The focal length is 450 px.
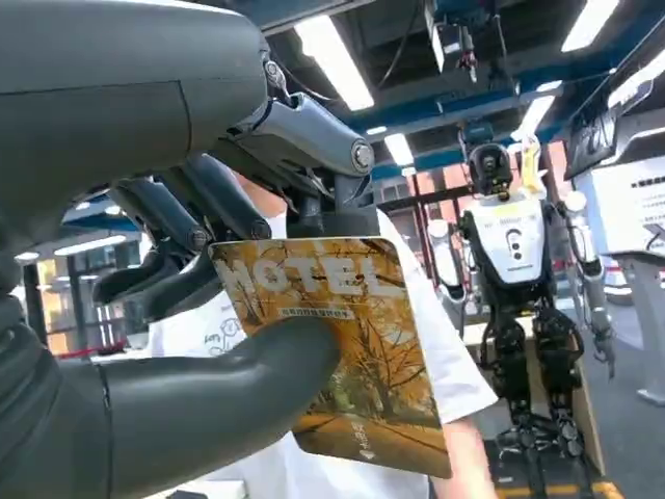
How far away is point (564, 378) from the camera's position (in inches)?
72.97

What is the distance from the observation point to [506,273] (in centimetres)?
177.1

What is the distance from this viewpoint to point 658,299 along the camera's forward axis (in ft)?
8.95

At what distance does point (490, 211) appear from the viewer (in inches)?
70.78

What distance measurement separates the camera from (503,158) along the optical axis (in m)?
1.85
